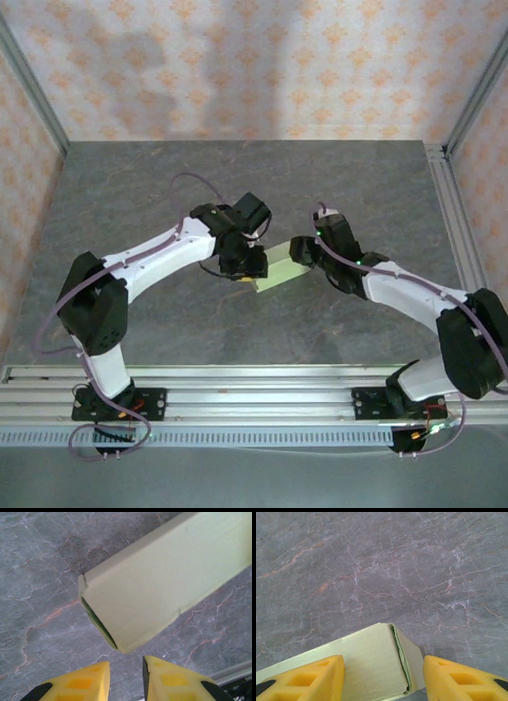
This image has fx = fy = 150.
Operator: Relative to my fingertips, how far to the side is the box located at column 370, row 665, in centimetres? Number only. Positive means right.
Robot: -0.8
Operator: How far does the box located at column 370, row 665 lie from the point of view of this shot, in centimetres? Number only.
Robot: 8.8
